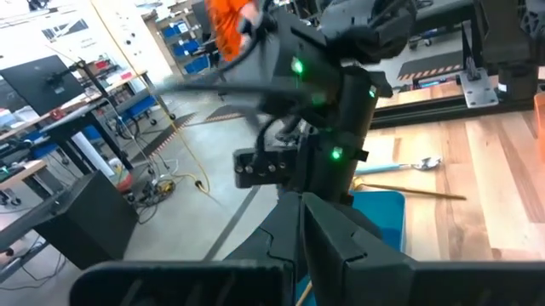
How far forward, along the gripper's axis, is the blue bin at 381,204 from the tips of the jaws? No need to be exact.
approx. 25 centimeters
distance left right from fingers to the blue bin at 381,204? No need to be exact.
right: 14 centimeters
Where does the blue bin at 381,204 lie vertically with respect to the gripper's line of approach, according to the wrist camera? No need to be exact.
down: 15 centimeters
